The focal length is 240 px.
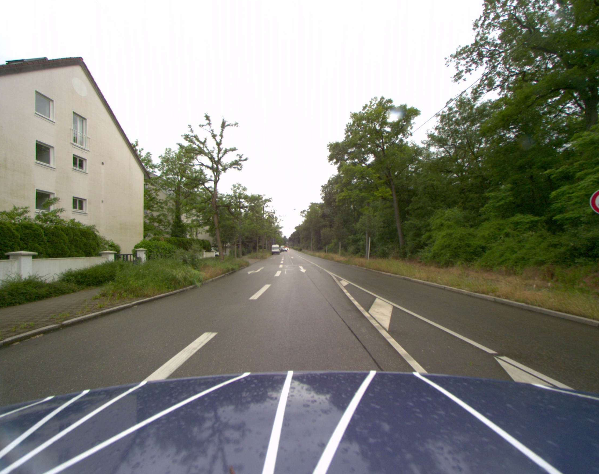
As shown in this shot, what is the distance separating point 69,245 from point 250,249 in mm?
46314

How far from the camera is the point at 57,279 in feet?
28.7

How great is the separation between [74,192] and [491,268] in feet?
84.5

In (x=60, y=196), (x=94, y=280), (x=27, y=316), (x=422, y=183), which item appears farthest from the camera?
(x=422, y=183)

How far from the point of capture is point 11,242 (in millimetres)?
7649

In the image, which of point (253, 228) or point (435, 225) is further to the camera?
point (253, 228)

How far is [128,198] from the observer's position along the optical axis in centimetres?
1928

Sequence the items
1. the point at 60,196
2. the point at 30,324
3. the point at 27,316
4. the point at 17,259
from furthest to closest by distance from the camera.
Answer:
the point at 60,196 → the point at 17,259 → the point at 27,316 → the point at 30,324

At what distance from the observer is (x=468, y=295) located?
8471mm

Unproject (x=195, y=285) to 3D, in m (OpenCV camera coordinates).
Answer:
(-4.31, 1.99, 9.81)

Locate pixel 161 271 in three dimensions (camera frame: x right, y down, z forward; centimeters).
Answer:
(-489, 124, 842)

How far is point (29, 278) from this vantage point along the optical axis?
7.64 metres

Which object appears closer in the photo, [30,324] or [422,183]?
[30,324]

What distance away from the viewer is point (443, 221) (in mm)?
20234

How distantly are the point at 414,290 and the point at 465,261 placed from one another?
33.1ft

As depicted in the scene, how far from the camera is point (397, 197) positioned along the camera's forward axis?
116 ft

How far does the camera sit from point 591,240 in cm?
975

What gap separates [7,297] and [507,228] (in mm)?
23860

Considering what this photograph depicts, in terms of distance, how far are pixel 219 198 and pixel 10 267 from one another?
40.3 feet

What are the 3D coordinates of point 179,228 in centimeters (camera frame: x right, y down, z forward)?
(-1369, -91, 2732)

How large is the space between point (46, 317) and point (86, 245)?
237 inches

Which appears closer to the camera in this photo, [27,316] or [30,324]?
[30,324]

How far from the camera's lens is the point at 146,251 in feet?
47.3
